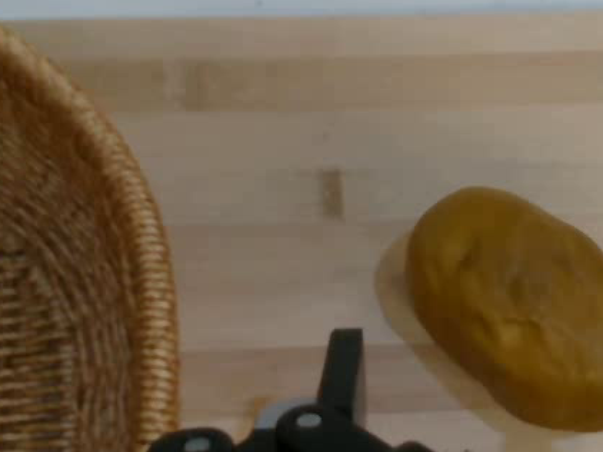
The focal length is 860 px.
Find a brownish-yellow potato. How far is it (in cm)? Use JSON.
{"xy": [520, 296], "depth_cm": 26.2}
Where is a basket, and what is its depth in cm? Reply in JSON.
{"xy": [56, 361], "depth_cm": 29.8}
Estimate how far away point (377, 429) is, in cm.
29.9
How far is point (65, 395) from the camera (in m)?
0.293
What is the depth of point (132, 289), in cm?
25.3
